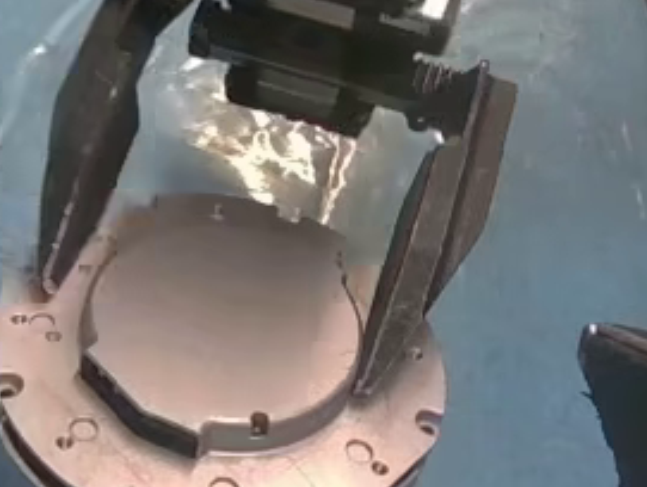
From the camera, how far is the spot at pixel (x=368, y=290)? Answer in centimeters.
20.0 centimeters
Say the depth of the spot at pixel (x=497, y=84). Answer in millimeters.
207 millimeters
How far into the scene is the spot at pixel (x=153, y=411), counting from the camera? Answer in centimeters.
16.5 centimeters
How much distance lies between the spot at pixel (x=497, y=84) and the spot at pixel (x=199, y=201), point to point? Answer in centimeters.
6.8 centimeters
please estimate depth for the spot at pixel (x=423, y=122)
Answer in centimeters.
21.5 centimeters
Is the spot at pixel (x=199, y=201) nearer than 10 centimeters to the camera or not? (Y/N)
N
